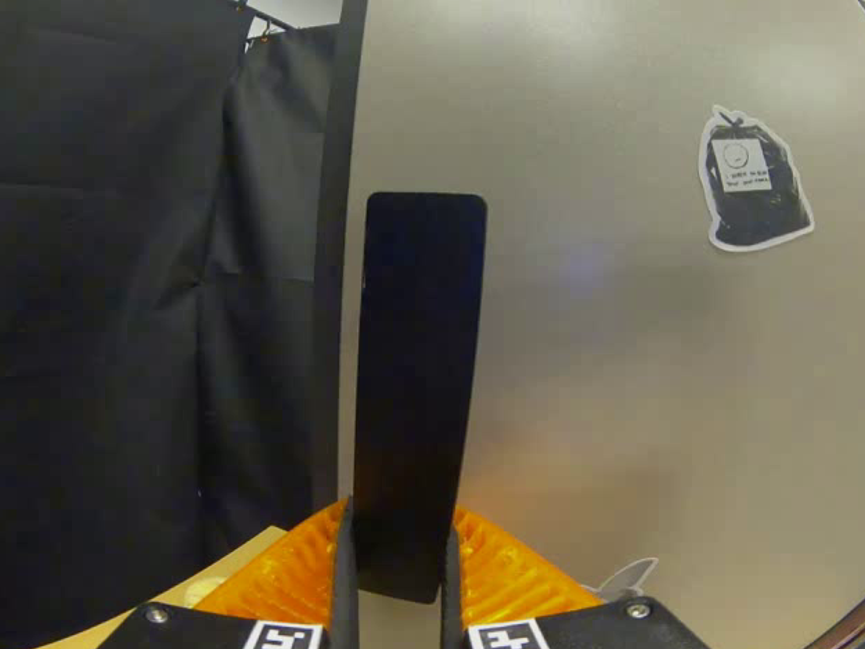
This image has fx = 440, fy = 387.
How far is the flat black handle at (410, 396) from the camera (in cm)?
12.2
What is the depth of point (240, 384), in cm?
93.4
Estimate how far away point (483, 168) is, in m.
0.137
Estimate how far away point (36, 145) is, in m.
0.570
